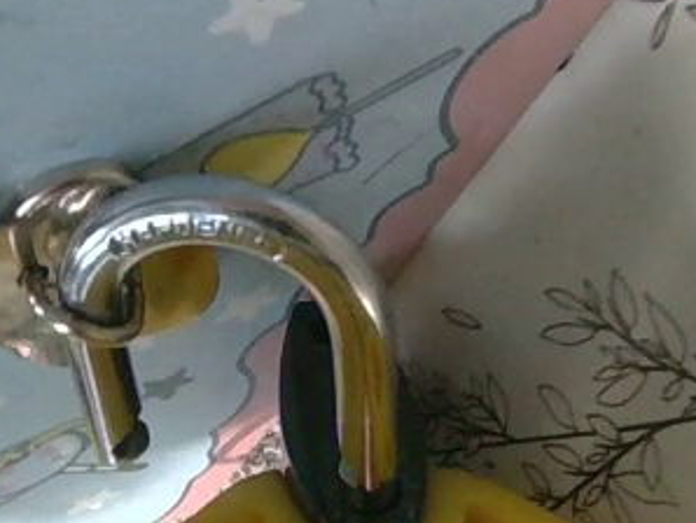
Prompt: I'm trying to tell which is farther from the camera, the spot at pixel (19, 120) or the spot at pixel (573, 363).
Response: The spot at pixel (573, 363).

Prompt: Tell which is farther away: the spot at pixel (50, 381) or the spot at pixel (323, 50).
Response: The spot at pixel (50, 381).

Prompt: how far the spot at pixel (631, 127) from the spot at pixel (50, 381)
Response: 2.6 in.

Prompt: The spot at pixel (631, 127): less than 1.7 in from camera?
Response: Nope.

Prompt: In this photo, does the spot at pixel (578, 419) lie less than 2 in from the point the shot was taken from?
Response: Nope.

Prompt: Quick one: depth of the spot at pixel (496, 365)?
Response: 3.8 in.

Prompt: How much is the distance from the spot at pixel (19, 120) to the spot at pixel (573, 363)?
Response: 2.2 in.

